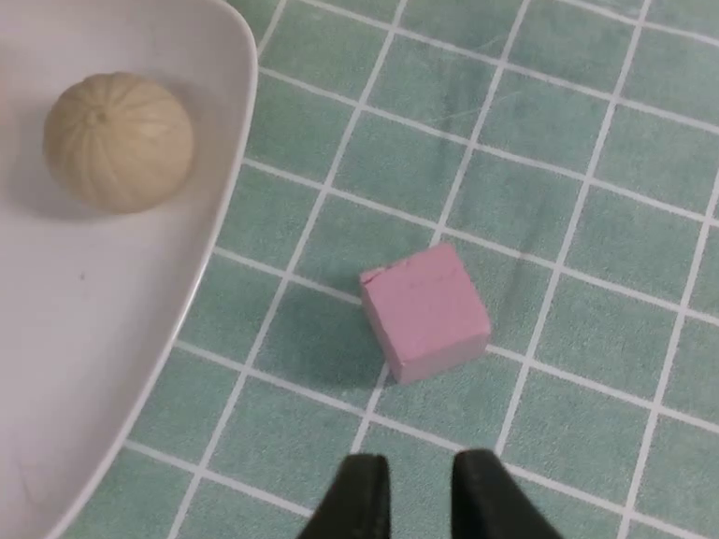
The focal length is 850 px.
The distance from the camera to point (605,138) comes out to 0.356 metres.
Point (347,27) and point (575,27) are 0.101 metres apart.
Point (277,304) is at a depth of 0.335 metres.
Along the camera's viewing axis, point (451,422) is 0.314 metres out.
Relative to point (516,344), point (575,27) is further back by 0.053 metres.
Along the camera's viewing axis, point (591,126) is 0.359 metres out.
The range from the camera to point (347,27) is 0.382 metres.
